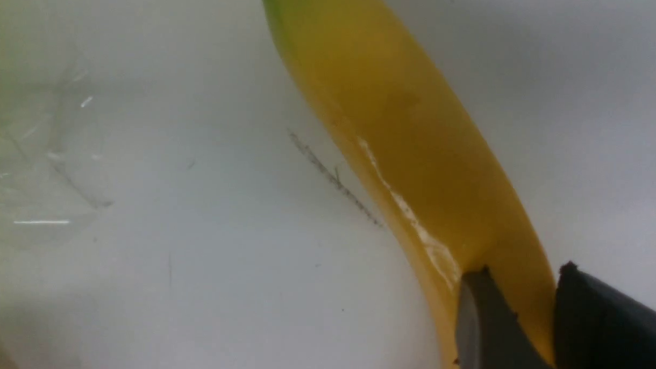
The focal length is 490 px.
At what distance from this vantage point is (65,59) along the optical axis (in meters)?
0.13

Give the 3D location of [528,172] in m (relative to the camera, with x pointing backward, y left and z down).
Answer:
(-0.141, -0.058, -0.003)

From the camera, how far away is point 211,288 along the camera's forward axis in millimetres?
139

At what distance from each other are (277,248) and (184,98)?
49 millimetres

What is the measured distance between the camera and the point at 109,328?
139mm

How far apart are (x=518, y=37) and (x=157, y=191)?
11.0 centimetres

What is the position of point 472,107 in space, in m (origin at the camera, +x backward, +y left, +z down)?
(-0.139, -0.041, -0.022)

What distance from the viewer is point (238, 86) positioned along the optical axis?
5.33 inches

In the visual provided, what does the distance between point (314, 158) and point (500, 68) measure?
0.193ft

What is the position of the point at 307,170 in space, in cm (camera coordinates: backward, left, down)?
(-13.8, 0.6, -0.4)

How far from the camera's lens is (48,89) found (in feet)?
0.44

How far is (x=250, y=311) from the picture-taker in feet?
0.46

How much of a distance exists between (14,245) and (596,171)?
6.53 inches

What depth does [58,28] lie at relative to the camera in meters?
0.13

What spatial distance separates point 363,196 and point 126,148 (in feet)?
0.22

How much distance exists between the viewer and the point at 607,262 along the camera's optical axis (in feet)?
0.47

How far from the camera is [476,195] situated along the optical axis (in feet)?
0.36

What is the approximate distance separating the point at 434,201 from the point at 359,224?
3.4cm
